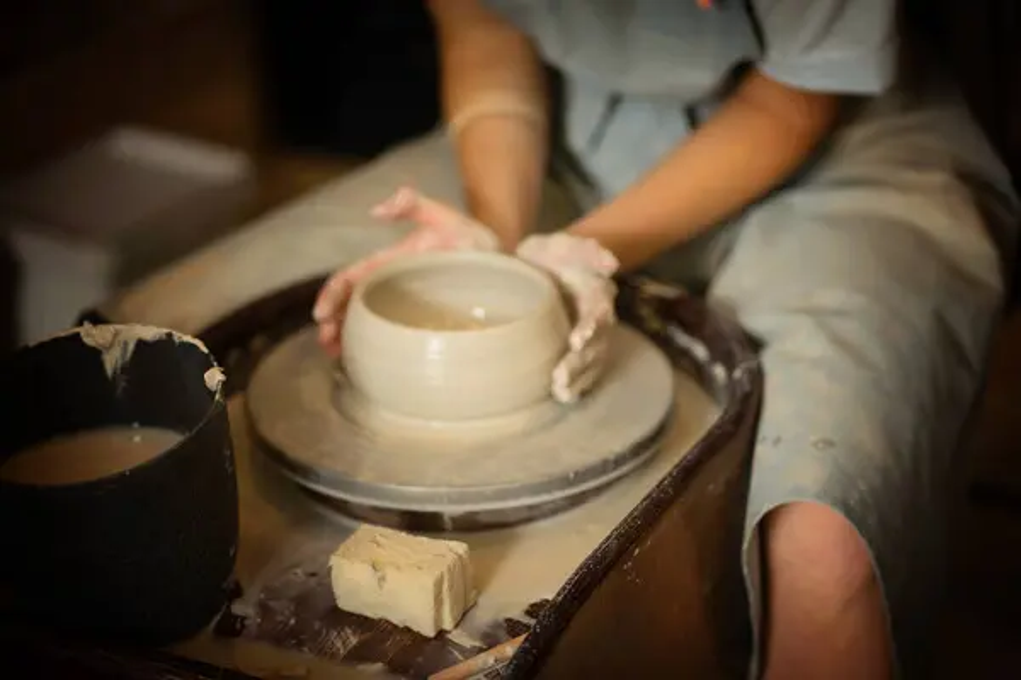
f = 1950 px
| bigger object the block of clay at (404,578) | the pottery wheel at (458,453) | The pottery wheel |
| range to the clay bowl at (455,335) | 1.3 meters |
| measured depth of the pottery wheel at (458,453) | 1.4 meters |
